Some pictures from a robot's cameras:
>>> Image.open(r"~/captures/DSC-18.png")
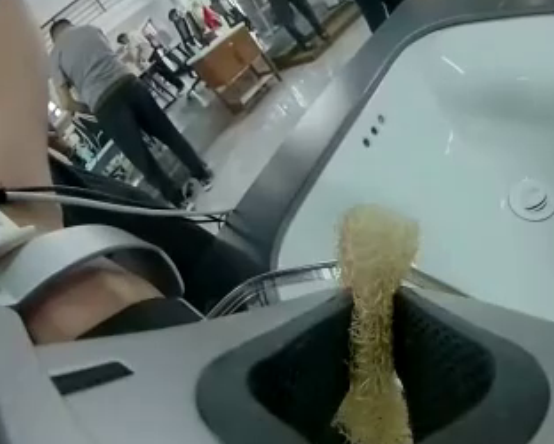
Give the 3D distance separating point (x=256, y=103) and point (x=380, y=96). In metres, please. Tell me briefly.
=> Estimated: 2.86 m.
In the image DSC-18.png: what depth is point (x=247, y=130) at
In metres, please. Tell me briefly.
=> Around 2.64 m.
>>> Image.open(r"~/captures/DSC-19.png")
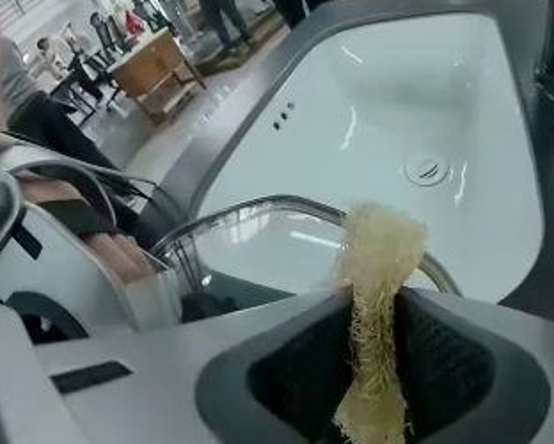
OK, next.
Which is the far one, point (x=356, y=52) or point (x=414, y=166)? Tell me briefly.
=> Point (x=356, y=52).
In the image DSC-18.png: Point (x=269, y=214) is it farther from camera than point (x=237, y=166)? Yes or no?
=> No.
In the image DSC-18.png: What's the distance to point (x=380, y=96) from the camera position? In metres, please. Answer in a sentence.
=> That's 0.30 m.
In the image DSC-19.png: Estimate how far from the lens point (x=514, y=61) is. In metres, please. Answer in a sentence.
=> Its depth is about 0.16 m.
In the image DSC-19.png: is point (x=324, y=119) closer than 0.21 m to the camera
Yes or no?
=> No.
